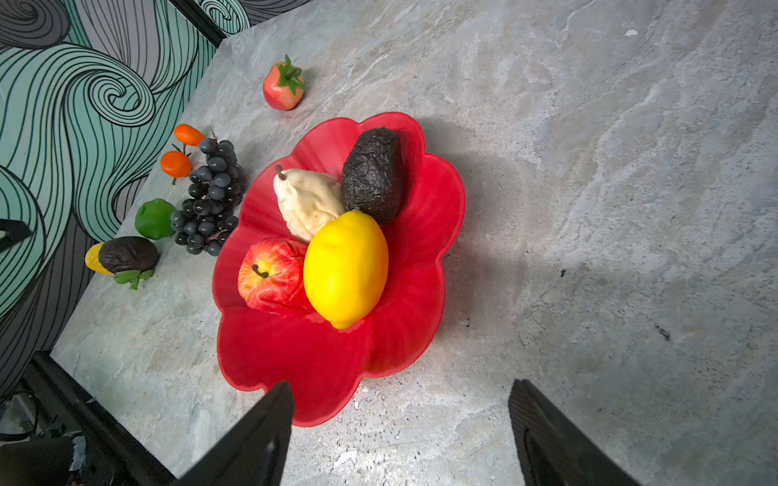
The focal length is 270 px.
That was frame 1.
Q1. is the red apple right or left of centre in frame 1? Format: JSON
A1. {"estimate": "left"}

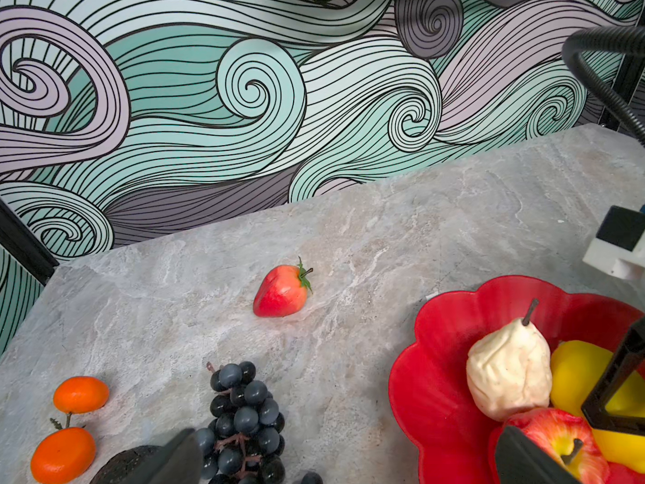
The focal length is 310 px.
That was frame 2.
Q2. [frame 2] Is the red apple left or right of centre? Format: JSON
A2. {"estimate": "right"}

